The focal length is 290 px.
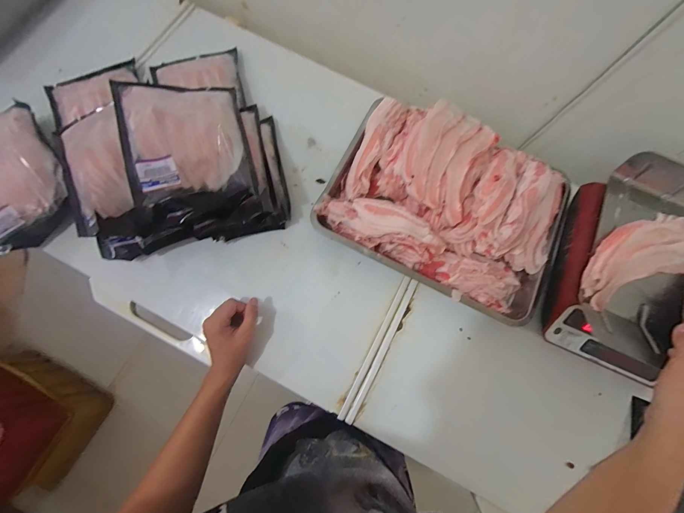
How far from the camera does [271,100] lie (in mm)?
647

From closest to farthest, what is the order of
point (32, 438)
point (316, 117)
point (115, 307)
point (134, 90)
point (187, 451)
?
1. point (187, 451)
2. point (134, 90)
3. point (115, 307)
4. point (316, 117)
5. point (32, 438)

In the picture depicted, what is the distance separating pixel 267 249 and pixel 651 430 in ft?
1.91

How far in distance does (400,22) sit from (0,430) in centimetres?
165.0

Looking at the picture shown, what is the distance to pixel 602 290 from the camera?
0.46 meters

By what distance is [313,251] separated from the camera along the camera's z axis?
57.1 cm

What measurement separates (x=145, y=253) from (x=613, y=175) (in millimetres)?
858

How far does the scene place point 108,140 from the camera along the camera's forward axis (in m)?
0.44

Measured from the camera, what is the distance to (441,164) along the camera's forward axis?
1.731ft

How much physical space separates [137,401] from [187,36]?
1.60 m

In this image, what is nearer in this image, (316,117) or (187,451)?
(187,451)

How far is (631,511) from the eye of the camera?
0.965 ft

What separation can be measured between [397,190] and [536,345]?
394 mm

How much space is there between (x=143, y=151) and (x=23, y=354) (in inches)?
63.18

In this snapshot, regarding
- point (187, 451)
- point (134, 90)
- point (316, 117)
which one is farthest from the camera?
point (316, 117)

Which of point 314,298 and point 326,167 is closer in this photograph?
point 314,298

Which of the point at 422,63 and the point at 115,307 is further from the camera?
the point at 422,63

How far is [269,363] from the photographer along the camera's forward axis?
1.732 ft

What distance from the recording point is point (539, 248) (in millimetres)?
553

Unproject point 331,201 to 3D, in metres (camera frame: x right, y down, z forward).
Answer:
(-0.021, -0.107, 0.563)

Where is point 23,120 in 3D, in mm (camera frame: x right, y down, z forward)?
(-613, -262, 563)

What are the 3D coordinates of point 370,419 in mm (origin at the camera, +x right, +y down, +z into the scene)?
(49, 286, 513)

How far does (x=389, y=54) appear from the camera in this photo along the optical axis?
24.69 inches
